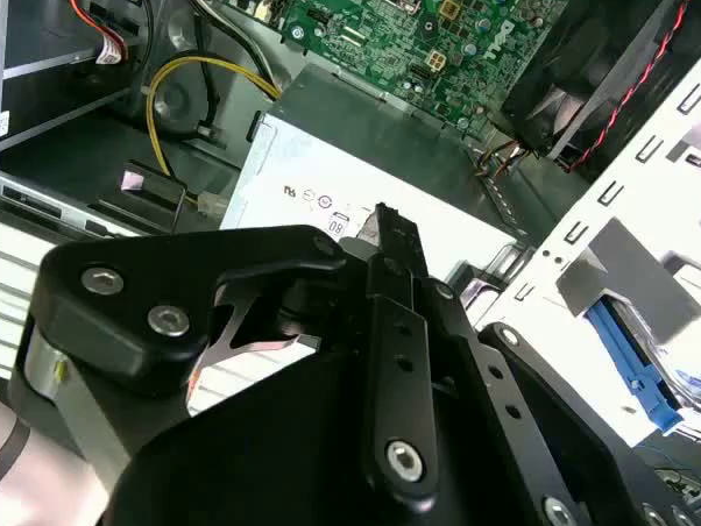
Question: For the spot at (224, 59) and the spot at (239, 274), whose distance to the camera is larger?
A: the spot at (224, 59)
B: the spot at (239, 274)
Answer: A: the spot at (224, 59)

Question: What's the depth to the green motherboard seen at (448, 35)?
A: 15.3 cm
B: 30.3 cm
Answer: B: 30.3 cm

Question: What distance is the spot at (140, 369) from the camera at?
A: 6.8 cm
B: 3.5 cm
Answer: A: 6.8 cm

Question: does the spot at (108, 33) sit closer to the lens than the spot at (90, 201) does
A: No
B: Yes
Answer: A: No

